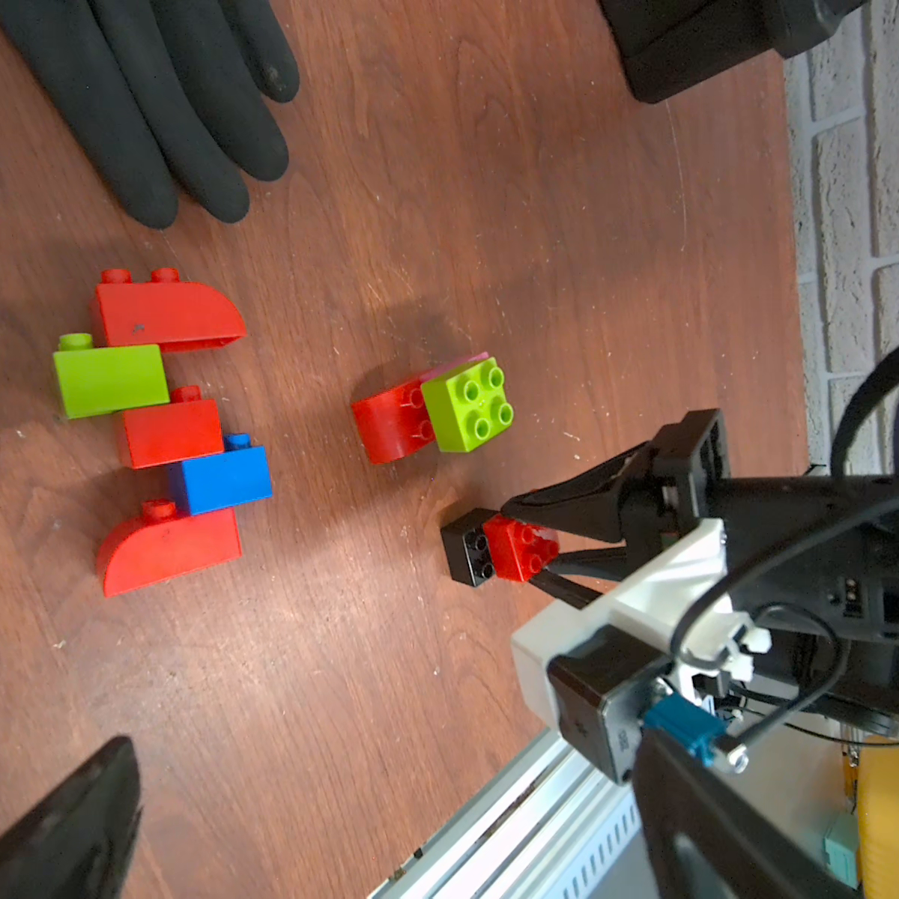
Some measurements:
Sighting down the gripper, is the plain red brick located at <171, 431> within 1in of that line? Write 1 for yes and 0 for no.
0
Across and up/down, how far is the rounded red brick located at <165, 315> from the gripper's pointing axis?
0.079m left, then 0.051m up
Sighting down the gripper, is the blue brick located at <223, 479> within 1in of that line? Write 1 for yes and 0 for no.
0
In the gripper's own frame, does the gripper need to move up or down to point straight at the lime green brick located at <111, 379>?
up
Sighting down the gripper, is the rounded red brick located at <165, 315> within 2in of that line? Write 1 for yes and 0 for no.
0
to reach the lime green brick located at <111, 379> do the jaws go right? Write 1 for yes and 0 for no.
0
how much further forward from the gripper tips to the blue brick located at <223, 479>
0.103m
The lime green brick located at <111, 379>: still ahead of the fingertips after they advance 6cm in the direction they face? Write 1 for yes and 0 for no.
1
